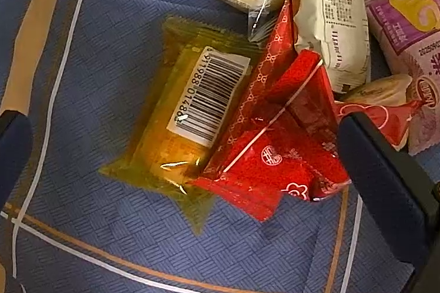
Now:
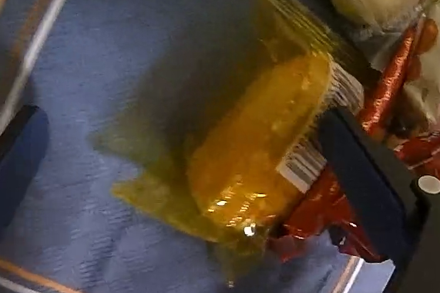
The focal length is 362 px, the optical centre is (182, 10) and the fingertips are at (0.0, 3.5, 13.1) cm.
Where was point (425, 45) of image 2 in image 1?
[295, 8]
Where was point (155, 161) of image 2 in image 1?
[130, 150]
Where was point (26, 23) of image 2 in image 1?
[46, 88]
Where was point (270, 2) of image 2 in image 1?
[171, 30]
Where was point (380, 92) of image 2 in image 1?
[263, 57]
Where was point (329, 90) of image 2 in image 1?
[198, 70]
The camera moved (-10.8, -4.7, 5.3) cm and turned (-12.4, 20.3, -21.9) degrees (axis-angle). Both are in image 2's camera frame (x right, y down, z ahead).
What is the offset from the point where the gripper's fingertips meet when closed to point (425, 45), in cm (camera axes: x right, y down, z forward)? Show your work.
In image 1: (295, 8)
Lens distortion: too large to triangulate
Estimated depth ~ 13.1 cm
Right of the camera ~ 10.6 cm
Down from the camera ~ 1.5 cm
Offset = (right, down, depth) - fingertips = (10.6, 1.5, 13.1) - (0.0, 3.5, 13.1) = (10.6, -2.0, 0.0) cm
Between the fingers? no
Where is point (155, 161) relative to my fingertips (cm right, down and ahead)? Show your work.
In image 1: (130, 150)
Lens distortion: significant, but it mostly cancels in the depth
With the camera's turn undone = (130, 150) rotated by (12.4, -20.3, 21.9) degrees = (-45, 23)
Shift in x = -45 - 155 = -200 px
Pixels from centre = -45 - 182 = -227 px
Depth = (focal length * move right - pixels from centre * move ahead) / shift = (362 * (-10.8) - (-227) * 5.3) / (-200) = (-3909.6 - (-1203.1)) / (-200) = -2706.5 / (-200) = 13.5 cm
Right of the camera ~ -1.1 cm
Down from the camera ~ 6.1 cm
Offset = (right, down, depth) - fingertips = (-1.1, 6.1, 13.5) - (0.0, 3.5, 13.1) = (-1.1, 2.6, 0.4) cm
Between the fingers? no
